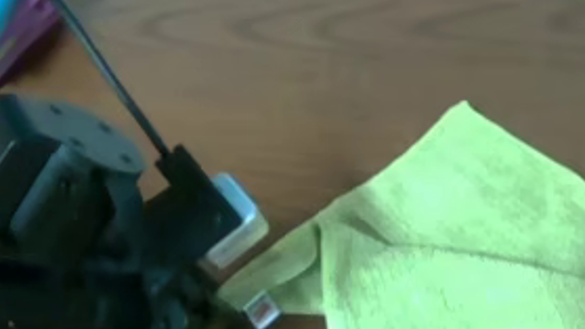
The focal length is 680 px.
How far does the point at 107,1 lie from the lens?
2.816 feet

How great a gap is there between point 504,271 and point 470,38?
28.7 centimetres

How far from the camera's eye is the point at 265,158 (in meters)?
0.63

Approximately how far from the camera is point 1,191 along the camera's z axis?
31.0 centimetres

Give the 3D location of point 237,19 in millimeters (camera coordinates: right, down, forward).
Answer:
(-56, -157, 774)

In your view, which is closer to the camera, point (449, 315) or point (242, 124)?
point (449, 315)

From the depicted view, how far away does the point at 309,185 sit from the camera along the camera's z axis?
59.5cm

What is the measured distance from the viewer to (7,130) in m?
0.31

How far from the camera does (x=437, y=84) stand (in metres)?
0.64

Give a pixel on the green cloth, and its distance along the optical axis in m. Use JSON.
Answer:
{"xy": [502, 260], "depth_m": 0.469}

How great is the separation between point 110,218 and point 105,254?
5.0cm

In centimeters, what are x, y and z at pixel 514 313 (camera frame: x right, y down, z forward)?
(15.2, 10.1, 44.2)

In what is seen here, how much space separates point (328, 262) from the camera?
0.49m

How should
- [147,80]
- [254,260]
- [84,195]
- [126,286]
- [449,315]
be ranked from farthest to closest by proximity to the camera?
[147,80] > [254,260] > [449,315] > [126,286] > [84,195]

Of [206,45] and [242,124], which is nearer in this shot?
[242,124]

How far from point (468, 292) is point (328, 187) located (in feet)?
0.56

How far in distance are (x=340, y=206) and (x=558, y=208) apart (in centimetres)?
17.5

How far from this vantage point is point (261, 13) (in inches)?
30.42
